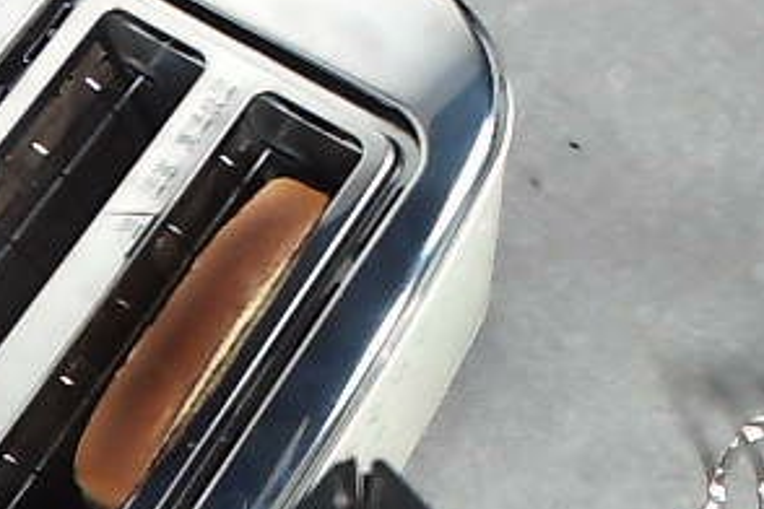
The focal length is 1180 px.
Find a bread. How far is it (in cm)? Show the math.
Pixel: (159, 388)
Edges: (83, 495), (302, 181)
Size in the image = √((302 - 83)² + (495 - 181)²) = 383 px
Real size ≈ 10.0 cm
Distance = focal length × real size / size in the image = 1180 × 10.0 / 383 = 30.8 cm
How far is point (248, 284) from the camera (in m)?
0.303
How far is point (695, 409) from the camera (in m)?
0.473
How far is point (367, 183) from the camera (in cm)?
31.8
